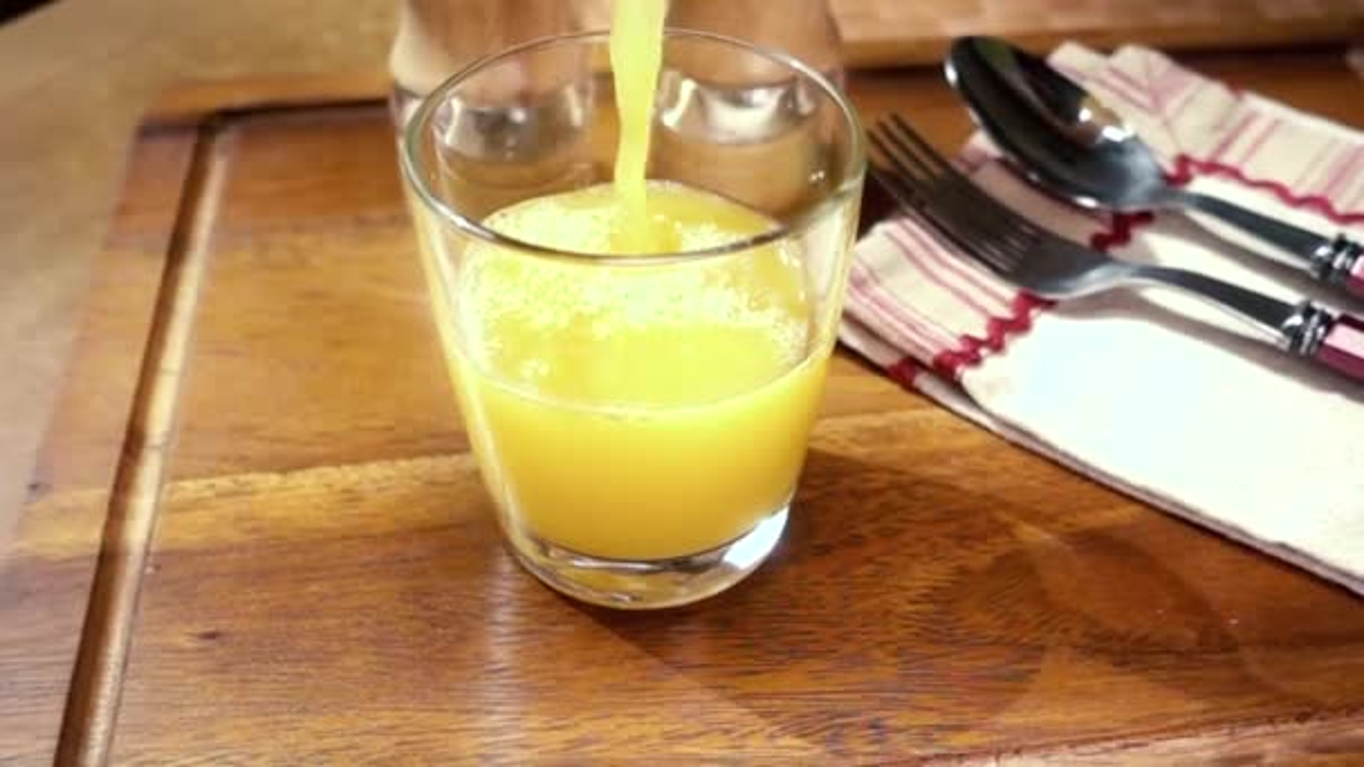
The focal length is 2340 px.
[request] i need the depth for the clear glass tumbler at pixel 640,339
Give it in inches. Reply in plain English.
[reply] Roughly 16.6 inches.
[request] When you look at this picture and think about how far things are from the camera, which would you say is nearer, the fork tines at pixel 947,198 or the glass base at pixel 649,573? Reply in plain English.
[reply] Pretty sure it's the glass base.
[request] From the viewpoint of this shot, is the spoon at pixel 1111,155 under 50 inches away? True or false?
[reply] True.
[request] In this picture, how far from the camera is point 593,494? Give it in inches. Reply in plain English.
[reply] About 17.0 inches from the camera.
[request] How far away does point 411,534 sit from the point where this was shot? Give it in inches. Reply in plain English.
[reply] I'd estimate 18.1 inches.
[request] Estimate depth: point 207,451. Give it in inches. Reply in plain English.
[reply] 18.9 inches.
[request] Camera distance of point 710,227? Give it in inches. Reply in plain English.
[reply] That's 18.3 inches.
